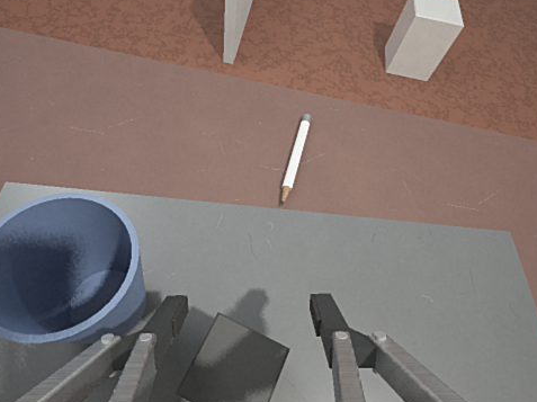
Would you say point [233, 312] is left or right of the gripper?
Left.

Should the TCP slide left or right to align with the cup?
Left.

How far is the pen at pixel [295, 157] from the end effector fingertips in cm?
14.8 centimetres.

Which of point [465, 347] and the block sits nearer to my fingertips?
The block.

